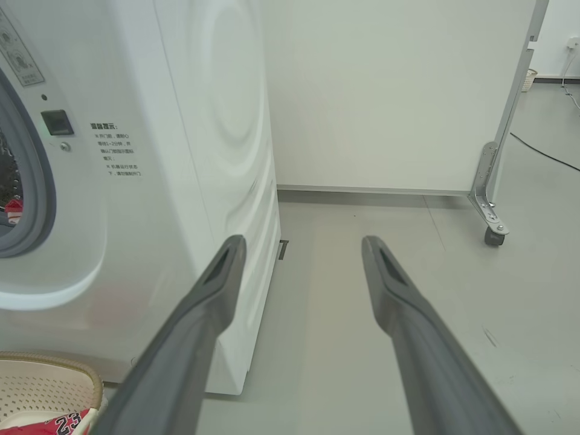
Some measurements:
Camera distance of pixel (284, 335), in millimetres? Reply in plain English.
Pixel (284, 335) lies at roughly 612 millimetres from the camera.
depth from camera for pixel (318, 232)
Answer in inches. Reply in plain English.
The estimated depth of pixel (318, 232) from the camera is 36.5 inches.
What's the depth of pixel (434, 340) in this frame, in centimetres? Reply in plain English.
The camera is separated from pixel (434, 340) by 6.8 centimetres.
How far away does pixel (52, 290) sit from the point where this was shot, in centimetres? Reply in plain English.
Pixel (52, 290) has a depth from the camera of 38.9 centimetres.
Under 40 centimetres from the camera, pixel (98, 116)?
Yes
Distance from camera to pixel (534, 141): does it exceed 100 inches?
No
